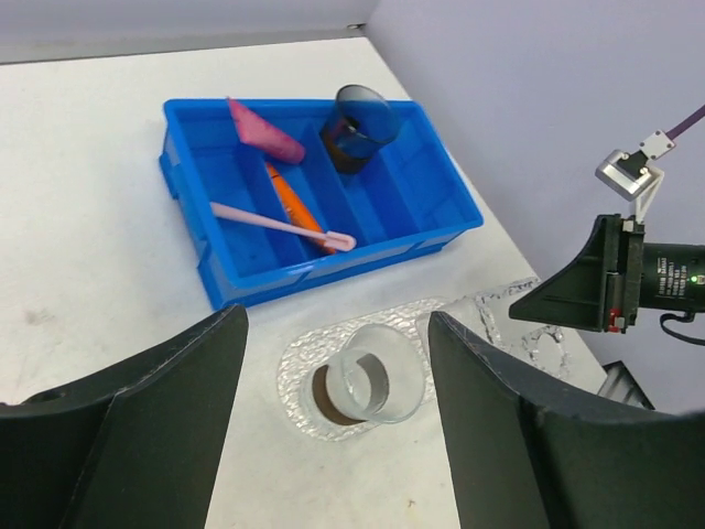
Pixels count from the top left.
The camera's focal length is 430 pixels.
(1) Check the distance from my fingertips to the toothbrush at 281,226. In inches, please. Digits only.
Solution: 11.7
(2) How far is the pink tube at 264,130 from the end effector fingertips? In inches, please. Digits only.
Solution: 13.4
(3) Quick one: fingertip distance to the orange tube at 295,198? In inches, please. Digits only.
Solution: 14.0
